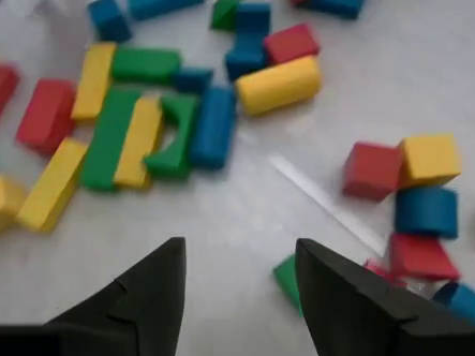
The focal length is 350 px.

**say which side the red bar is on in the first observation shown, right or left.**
left

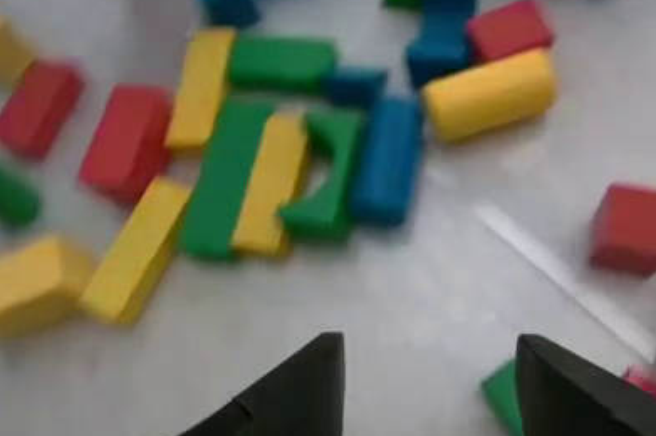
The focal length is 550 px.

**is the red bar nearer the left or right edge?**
left

